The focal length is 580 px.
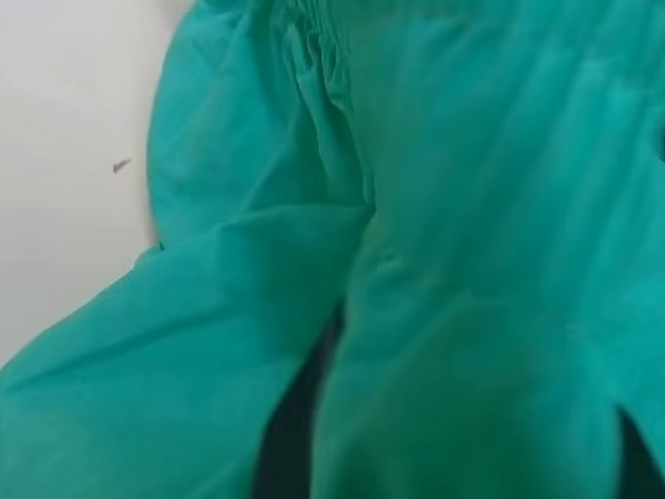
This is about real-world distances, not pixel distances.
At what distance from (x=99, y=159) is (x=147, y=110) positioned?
0.069 feet

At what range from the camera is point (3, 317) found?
162 mm

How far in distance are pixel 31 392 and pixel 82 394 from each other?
12 mm

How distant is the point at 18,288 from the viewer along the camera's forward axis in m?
0.166

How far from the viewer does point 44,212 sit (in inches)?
6.91

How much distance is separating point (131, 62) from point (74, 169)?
4.2cm

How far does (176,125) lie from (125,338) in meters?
0.081

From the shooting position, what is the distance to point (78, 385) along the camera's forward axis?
0.119 metres

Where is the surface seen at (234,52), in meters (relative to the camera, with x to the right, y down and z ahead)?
(-0.029, -0.059, 0.175)

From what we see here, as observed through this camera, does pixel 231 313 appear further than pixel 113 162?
No

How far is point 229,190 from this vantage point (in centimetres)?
16.2

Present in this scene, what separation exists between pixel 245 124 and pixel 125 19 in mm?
73

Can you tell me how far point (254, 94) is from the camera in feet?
0.558

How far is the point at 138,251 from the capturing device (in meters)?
0.171

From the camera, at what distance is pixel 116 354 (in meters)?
0.121

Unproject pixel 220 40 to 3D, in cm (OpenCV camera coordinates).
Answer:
(-3.4, -6.5, 18.3)

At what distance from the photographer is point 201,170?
0.167m

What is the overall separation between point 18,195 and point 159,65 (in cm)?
5.9

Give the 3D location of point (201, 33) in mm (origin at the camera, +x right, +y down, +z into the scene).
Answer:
(-41, -69, 188)
